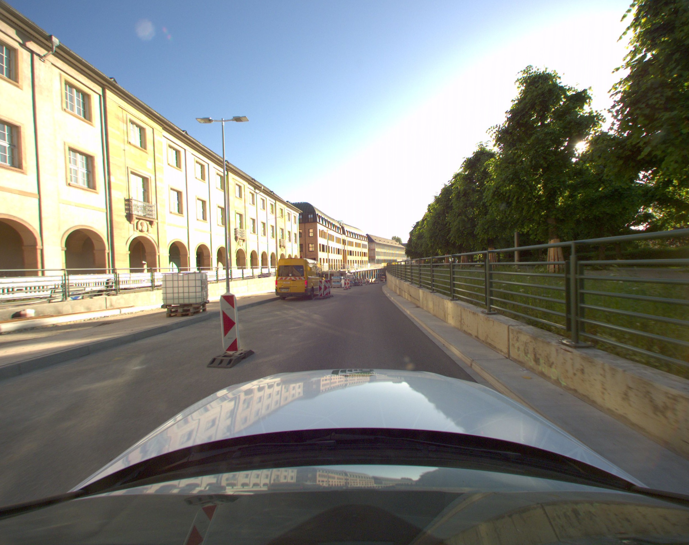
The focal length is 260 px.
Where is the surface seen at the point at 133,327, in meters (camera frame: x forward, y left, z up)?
(6.82, 5.70, -1.48)

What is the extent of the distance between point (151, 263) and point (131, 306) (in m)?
9.96

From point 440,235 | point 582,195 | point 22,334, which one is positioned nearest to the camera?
point 22,334

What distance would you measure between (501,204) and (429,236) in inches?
456

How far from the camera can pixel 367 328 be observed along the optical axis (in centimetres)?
707

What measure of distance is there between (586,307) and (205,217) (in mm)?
29643

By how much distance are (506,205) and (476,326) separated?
495 inches

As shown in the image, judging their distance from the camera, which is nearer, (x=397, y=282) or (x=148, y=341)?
(x=148, y=341)

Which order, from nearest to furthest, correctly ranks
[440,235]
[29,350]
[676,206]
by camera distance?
[29,350]
[676,206]
[440,235]

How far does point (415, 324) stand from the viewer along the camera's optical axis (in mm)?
7428

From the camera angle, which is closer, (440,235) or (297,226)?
(440,235)

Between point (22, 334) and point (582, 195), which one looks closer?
point (22, 334)

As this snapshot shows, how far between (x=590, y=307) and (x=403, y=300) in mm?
9664

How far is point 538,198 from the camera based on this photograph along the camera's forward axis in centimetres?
1315

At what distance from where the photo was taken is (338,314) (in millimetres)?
9625

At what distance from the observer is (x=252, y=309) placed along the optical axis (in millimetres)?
11365

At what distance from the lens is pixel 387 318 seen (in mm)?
8674

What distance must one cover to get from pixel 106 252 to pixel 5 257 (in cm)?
390

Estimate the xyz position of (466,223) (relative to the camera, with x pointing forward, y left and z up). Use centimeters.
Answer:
(2005, -913, 367)

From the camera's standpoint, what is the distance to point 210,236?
2702 cm

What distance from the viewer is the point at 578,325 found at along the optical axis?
2993 millimetres

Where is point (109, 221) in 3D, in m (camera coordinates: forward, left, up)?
(16.44, 15.28, 3.15)

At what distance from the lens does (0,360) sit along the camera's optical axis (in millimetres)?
4178
